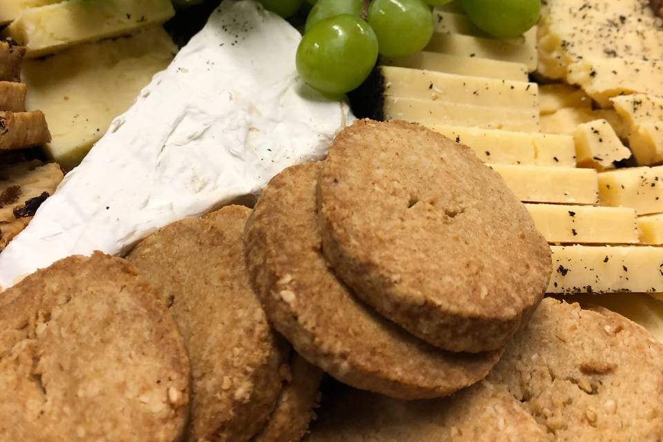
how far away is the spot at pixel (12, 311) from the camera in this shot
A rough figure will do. Estimated at 19 cm.
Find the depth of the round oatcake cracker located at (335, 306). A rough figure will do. About 19 cm from the camera.
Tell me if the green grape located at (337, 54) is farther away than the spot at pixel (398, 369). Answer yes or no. Yes.
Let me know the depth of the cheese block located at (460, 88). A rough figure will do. About 26 cm from the camera.
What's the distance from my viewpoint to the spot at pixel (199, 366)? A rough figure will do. Roughly 19 cm.
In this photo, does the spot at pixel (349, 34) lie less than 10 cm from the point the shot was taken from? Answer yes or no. No.
